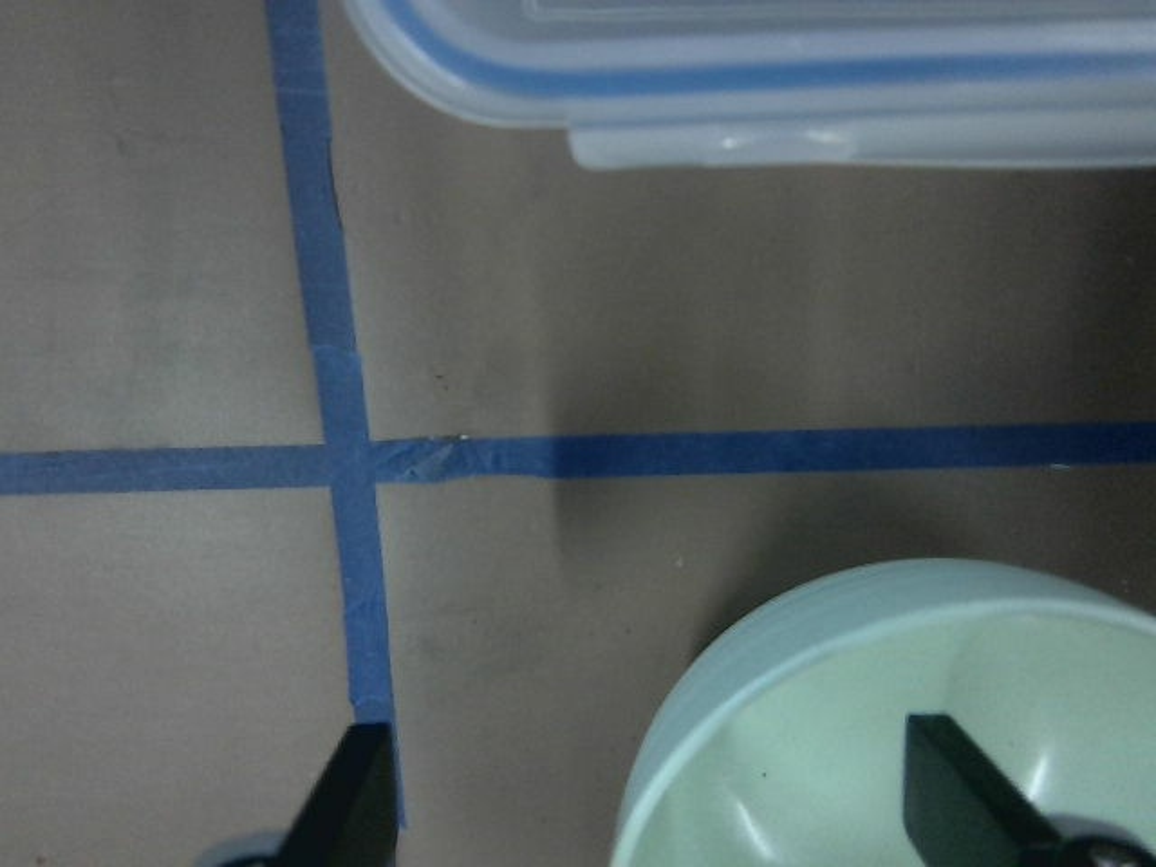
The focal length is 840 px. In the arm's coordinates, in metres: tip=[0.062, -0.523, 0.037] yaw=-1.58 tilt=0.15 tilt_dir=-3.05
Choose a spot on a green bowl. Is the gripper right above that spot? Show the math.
Green bowl: at (867, 723)
Going straight down, the gripper lands at: (643, 735)
Error right in the image ≈ 0.057 m
Error up in the image ≈ -0.025 m
Image right, in the arm's axes = (cos(yaw), sin(yaw)) = (cos(-1.58), sin(-1.58)) = (-0.009, -1.000)
Image up, in the arm's axes = (-sin(yaw), cos(yaw)) = (1.000, -0.009)
Move = error right × image right + error up × image up = 0.057 × (-0.009, -1.000) + (-0.025) × (1.000, -0.009) = (-0.026, -0.057) m
New position = tip + move = (0.062, -0.523) + (-0.026, -0.057) = (0.036, -0.580) m
Length of the move = √((-0.026)² + (-0.057)²) = 0.063 m
Lined up (within 0.02 m)? 0.063 ≥ 0.02, so no
